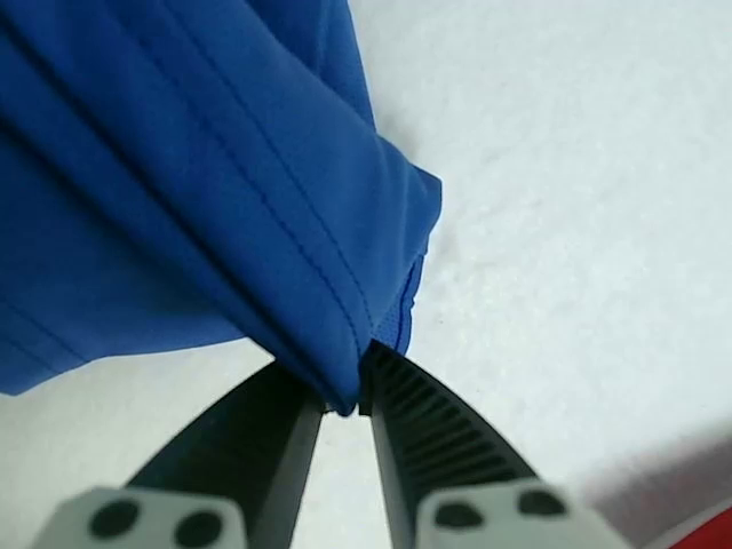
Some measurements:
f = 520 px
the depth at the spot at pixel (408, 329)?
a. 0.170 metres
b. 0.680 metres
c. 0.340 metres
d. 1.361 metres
a
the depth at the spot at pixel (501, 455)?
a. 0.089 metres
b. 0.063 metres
a
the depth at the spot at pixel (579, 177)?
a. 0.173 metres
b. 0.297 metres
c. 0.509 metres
a
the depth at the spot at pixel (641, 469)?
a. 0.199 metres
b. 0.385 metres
a
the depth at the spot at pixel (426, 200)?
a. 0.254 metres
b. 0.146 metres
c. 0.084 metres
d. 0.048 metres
b
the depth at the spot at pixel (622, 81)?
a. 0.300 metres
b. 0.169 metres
b
